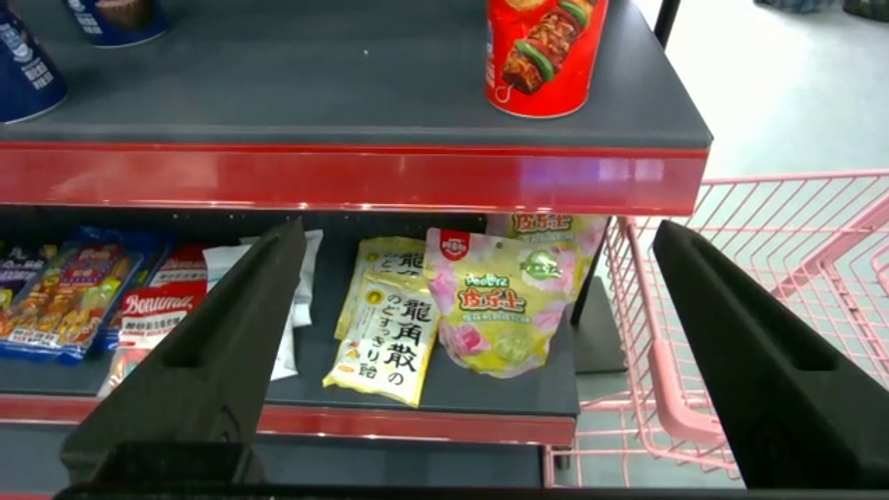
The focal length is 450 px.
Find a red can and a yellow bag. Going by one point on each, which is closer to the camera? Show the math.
Red can: pixel (545, 32), depth ≈ 23.7 cm
Yellow bag: pixel (381, 363), depth ≈ 61.8 cm
Depths: 23.7 < 61.8
Closer: red can
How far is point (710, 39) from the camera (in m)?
2.27
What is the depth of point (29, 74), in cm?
28.6
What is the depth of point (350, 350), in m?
0.63
